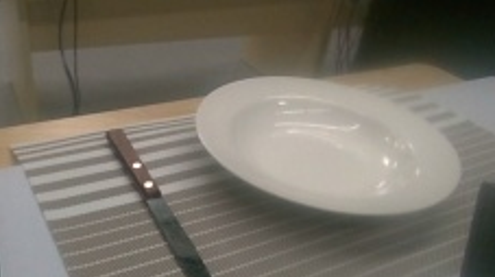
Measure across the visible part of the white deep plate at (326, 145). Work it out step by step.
Real size ≈ 20.8 cm
Edge pixels: (198, 113), (458, 178)
Apparent size = √((458 - 198)² + (178 - 113)²) = 268 px
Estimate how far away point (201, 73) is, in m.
2.272
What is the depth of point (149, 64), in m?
2.318
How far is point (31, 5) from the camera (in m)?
1.408
